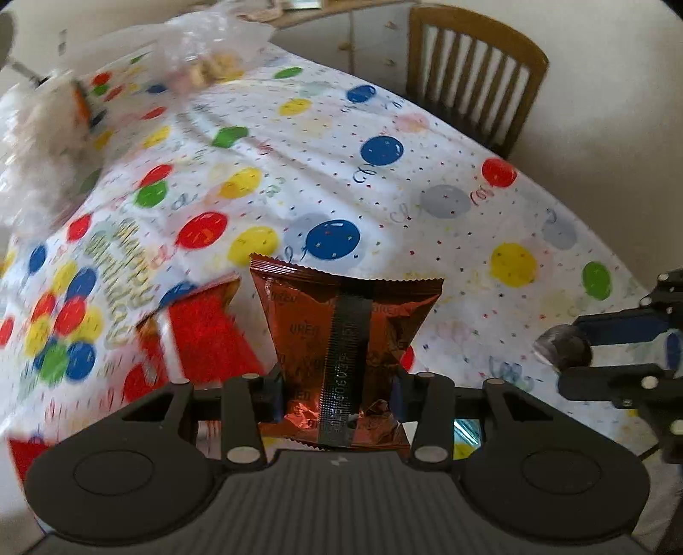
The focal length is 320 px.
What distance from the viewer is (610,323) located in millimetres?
122

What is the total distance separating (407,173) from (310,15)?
591 mm

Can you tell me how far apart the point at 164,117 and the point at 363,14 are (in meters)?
0.616

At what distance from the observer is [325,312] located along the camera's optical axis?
0.402ft

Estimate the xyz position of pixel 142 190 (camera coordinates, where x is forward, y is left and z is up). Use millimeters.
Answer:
(311, 228, 109)

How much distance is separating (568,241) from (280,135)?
1.097ft

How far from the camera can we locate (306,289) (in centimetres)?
12.7

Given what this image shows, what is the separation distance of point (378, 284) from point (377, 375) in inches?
1.43

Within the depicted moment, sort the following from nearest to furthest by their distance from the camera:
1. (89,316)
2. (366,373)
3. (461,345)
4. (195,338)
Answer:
(366,373) < (195,338) < (461,345) < (89,316)

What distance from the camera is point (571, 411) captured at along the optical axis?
18.7 centimetres

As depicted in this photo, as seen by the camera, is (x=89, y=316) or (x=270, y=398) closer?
(x=270, y=398)

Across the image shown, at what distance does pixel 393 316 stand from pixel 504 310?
6.03 inches

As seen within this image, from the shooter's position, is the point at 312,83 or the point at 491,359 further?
the point at 312,83

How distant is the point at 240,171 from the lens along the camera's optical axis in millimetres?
312

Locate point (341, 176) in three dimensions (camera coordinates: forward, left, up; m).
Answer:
(0.302, -0.003, 0.106)

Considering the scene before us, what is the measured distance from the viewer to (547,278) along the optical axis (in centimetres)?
24.1

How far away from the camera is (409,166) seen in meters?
0.306

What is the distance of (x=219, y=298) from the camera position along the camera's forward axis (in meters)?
0.212

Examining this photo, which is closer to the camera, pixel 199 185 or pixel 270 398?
pixel 270 398

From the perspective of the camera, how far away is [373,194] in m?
0.288

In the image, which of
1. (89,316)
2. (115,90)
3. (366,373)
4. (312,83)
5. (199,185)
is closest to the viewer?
(366,373)

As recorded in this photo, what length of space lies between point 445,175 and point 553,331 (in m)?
0.210

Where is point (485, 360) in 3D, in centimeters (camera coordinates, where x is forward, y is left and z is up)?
(21.4, -10.9, -5.7)
